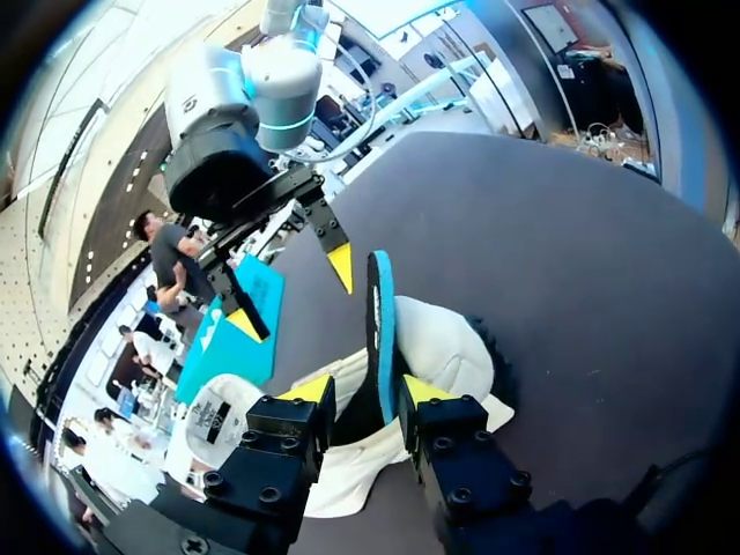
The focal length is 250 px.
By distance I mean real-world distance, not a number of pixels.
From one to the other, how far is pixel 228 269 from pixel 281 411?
163 mm

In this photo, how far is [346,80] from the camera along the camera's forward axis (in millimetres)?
4005

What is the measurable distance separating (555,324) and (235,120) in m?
0.325

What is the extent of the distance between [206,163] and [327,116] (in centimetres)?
555.4

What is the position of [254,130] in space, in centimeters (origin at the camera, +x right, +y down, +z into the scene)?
(-11.4, -15.5, 19.3)

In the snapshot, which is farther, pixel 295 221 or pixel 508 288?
pixel 295 221

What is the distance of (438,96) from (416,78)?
20.83 inches

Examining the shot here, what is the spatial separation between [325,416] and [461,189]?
38.6cm

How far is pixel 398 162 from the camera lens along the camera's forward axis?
0.652 metres

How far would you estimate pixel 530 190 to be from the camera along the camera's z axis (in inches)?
9.95

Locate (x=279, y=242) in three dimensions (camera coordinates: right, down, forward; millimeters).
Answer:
(-993, -461, 2593)

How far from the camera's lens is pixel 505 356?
0.177 meters

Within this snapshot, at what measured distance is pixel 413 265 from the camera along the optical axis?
0.337m

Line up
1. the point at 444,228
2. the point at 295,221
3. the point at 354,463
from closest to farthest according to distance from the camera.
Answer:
1. the point at 354,463
2. the point at 444,228
3. the point at 295,221

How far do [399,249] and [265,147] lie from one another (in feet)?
0.879

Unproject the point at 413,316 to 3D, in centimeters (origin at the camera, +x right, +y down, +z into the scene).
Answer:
(2.4, 1.7, 12.5)

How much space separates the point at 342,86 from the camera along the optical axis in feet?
13.341

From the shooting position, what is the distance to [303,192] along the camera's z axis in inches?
6.95

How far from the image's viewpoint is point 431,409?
0.078 metres

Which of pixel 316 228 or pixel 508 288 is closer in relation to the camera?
pixel 316 228

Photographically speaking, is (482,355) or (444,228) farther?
(444,228)

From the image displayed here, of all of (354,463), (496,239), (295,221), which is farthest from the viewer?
(295,221)

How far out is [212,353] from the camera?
36.4 cm
